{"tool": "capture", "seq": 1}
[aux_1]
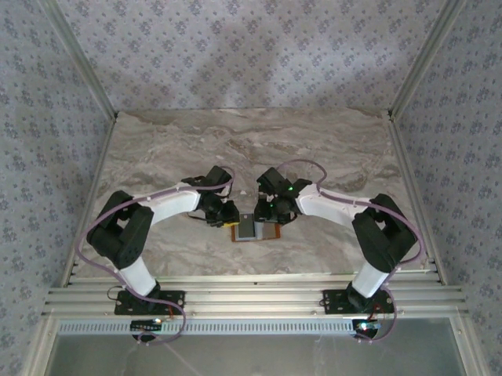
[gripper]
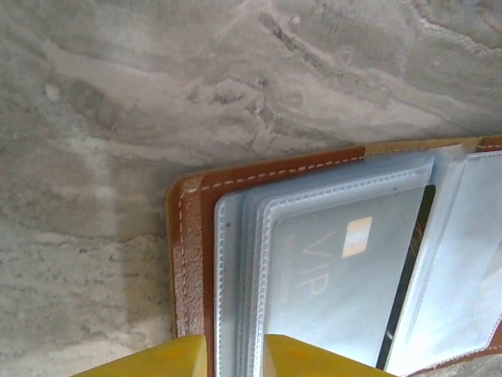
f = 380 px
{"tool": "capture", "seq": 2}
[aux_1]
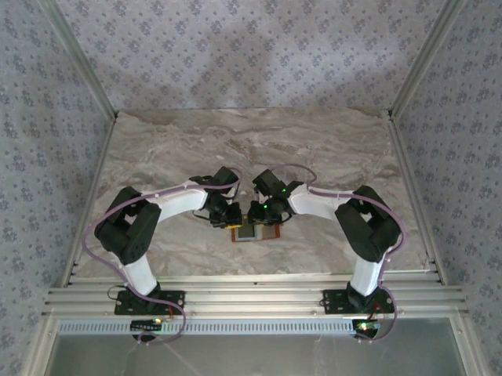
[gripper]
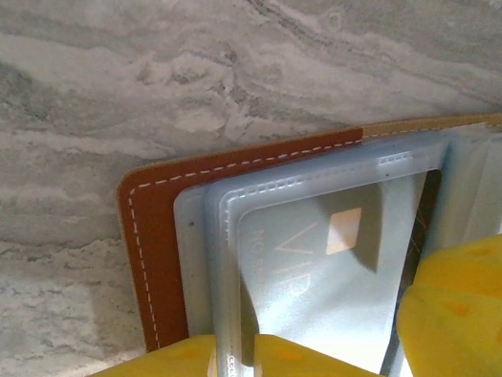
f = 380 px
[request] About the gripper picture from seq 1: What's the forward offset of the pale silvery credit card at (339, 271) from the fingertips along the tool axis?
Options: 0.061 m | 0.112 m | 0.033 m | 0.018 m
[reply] 0.018 m
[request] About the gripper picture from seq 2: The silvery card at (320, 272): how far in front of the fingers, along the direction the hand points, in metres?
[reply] 0.008 m.
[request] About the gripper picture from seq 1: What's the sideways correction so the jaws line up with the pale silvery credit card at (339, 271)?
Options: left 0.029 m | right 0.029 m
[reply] right 0.029 m
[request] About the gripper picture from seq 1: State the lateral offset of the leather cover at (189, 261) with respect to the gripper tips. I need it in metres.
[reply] Left 0.011 m.
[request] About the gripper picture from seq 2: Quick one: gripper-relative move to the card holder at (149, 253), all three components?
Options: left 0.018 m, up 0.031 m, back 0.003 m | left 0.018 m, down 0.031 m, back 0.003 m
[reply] left 0.018 m, up 0.031 m, back 0.003 m
